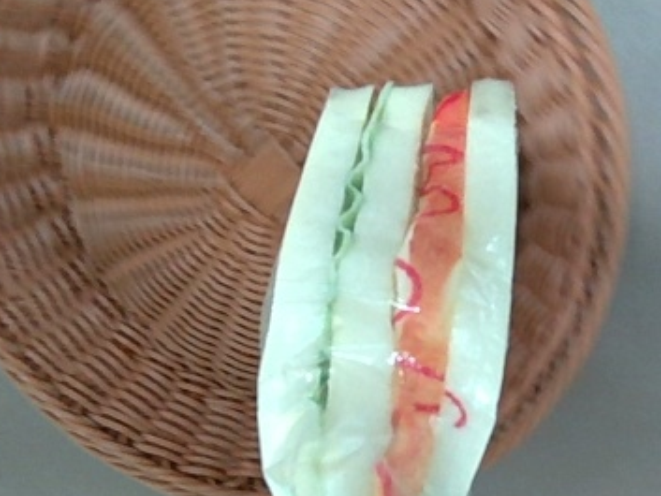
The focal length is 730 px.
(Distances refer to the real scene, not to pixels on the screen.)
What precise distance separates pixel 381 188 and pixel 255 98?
0.574 feet

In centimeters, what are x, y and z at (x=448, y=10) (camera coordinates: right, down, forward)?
(4.7, -9.3, 28.7)

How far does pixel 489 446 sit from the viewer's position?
0.922 ft

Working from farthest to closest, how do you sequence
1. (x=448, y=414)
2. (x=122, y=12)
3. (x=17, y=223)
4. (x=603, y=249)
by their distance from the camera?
(x=17, y=223) → (x=122, y=12) → (x=603, y=249) → (x=448, y=414)

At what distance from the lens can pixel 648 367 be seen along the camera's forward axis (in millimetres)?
313

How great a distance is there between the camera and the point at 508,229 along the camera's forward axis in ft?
0.48

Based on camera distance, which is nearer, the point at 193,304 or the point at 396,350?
the point at 396,350

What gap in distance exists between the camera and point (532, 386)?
0.27 meters

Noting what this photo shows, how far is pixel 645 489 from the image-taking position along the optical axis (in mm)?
327

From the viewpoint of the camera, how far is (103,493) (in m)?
0.42

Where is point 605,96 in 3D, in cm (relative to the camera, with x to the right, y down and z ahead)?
(9.2, -5.1, 23.6)

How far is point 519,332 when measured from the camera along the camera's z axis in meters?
0.28

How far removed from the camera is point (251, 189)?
334 mm

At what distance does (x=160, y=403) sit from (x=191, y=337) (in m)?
0.03

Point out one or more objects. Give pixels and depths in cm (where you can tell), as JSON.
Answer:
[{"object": "clear-wrapped sandwich", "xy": [394, 354]}, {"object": "reddish-brown wicker basket", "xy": [105, 184], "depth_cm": 35.5}]

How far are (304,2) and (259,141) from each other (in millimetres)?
61

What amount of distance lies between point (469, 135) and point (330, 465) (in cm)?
8.0

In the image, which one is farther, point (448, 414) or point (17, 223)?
point (17, 223)
